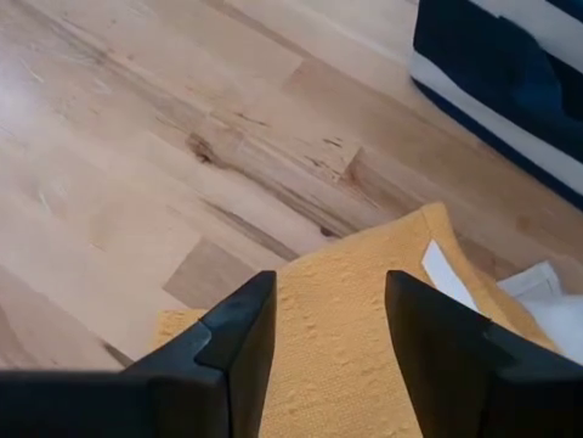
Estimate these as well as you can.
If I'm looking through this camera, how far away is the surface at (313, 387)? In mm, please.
196 mm
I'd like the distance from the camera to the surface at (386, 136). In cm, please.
31.6 cm
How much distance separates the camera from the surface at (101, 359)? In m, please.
0.243 m
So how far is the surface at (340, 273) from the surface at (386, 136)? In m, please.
0.144 m
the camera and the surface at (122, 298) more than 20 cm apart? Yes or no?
Yes
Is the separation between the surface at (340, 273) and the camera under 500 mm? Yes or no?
Yes
